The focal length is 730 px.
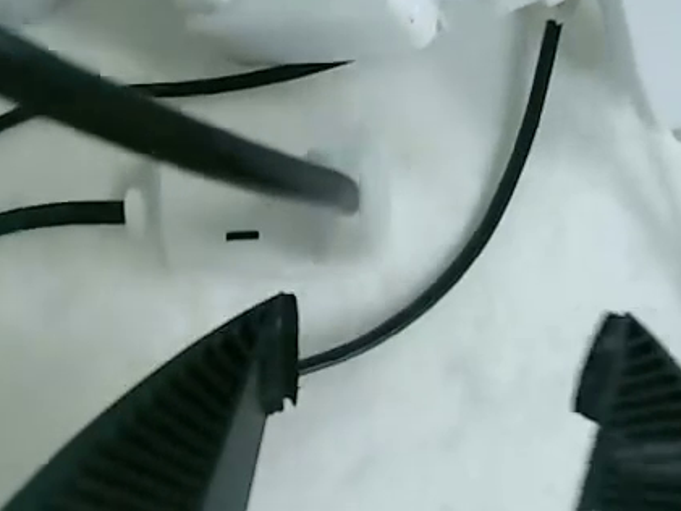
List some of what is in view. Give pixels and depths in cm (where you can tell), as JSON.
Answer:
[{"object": "black cable", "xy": [93, 92]}, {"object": "small white plug", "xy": [240, 227], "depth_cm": 17.0}]

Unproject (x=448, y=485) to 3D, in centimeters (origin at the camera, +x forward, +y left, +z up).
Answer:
(17.6, -2.6, -5.5)

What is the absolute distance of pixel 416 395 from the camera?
0.570ft

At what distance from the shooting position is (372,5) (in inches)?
5.01

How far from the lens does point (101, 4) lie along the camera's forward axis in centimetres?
16.5

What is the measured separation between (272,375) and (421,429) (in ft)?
0.22

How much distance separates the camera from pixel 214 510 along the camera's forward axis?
0.09 meters

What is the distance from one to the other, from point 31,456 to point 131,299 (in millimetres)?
43

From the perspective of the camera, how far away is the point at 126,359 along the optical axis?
17.2 centimetres

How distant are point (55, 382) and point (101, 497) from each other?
0.300 ft

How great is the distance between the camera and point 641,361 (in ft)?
0.37

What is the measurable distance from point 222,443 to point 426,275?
84 millimetres

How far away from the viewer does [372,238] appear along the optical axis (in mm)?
171

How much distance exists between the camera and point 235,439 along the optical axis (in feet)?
0.34

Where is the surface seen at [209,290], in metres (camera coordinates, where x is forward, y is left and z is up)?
(0.171, 0.031, -0.008)
